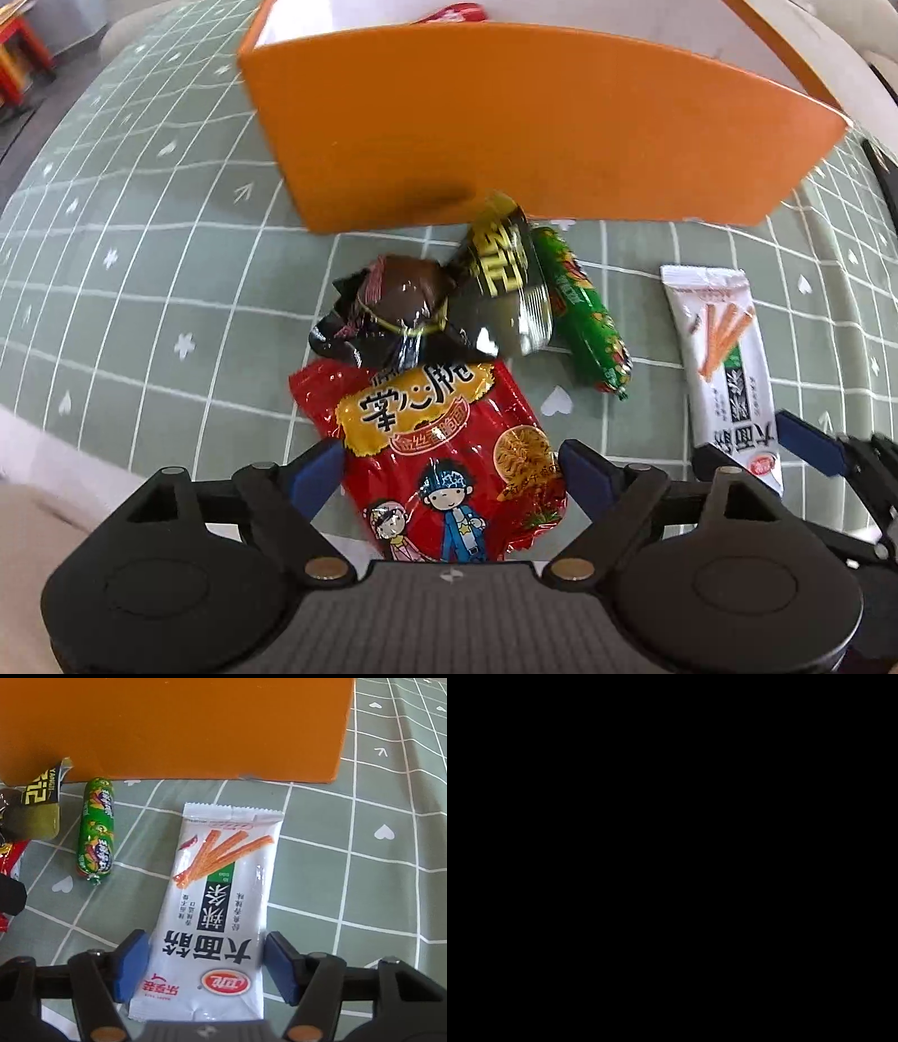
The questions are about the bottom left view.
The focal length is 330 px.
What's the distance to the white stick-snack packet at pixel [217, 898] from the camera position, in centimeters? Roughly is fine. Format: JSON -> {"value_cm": 16}
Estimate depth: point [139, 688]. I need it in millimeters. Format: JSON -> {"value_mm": 182}
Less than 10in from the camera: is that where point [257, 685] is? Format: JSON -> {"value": true}
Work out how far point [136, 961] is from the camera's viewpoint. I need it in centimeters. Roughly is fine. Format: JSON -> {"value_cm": 11}
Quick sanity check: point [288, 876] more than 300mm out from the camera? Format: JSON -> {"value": false}
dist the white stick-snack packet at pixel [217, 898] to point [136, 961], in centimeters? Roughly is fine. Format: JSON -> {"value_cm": 6}
